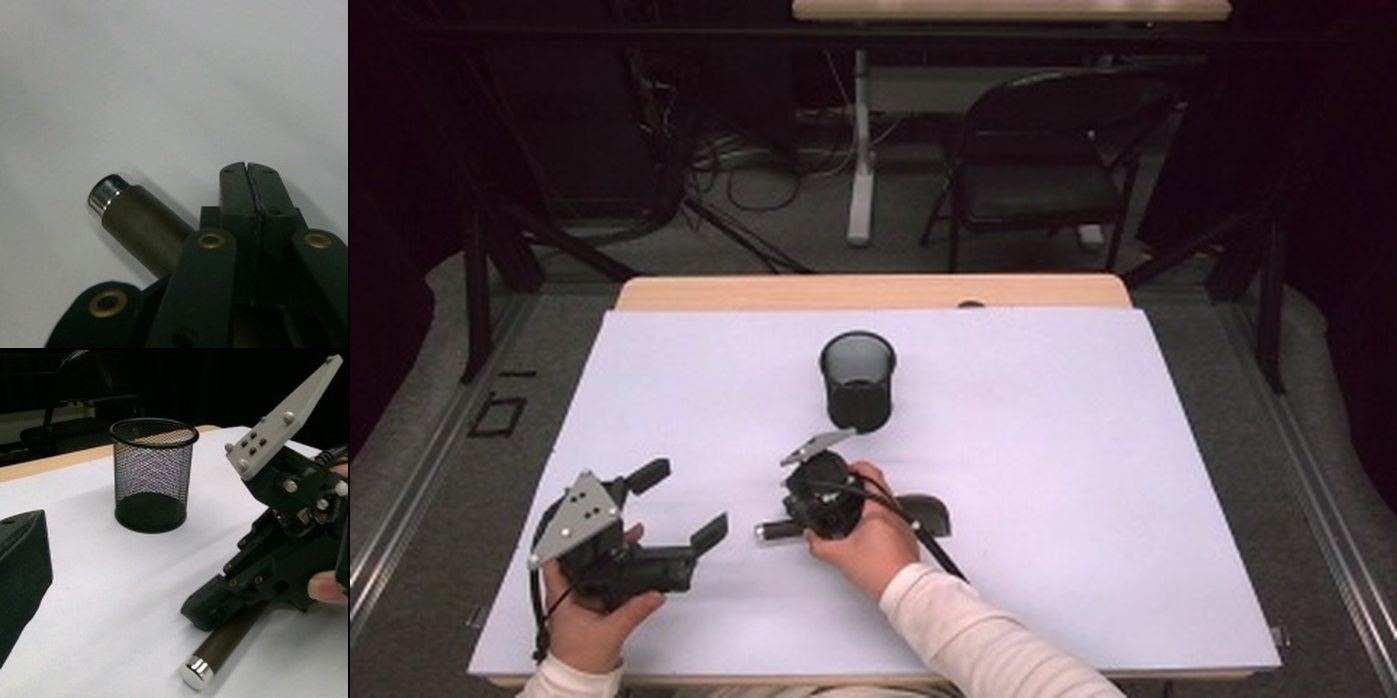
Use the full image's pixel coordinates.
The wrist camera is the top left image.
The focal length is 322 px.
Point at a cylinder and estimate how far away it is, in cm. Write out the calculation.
Pixel: (139, 221)
Endpoints: (121, 243), (158, 197)
Size in pixels = sqrt((158 - 121)**2 + (243 - 197)**2) = 59 px
Actual size ~ 1.6 cm
Depth = focal length * actual size / size in pixels = 322 * 1.6 / 59 = 8.7 cm
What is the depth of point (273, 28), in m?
0.144
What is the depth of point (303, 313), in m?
0.063
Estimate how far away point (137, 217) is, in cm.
8.8
